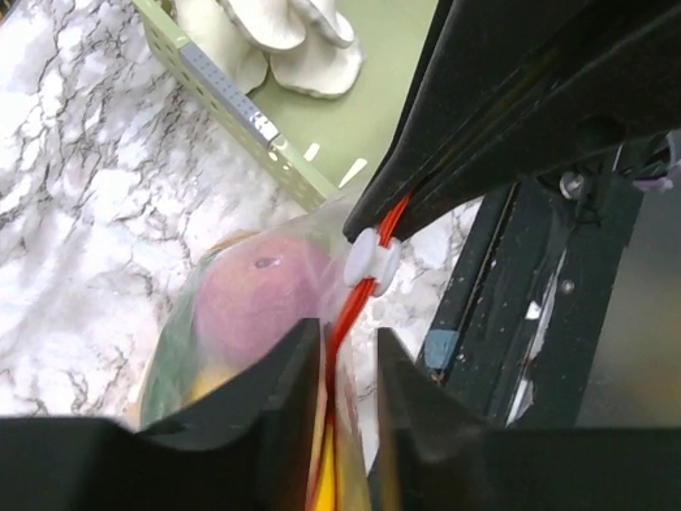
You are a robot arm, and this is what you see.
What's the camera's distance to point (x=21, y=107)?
371mm
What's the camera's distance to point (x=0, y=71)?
373mm
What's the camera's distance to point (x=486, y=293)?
434mm
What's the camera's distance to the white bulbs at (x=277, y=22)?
366mm
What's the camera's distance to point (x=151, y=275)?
366mm
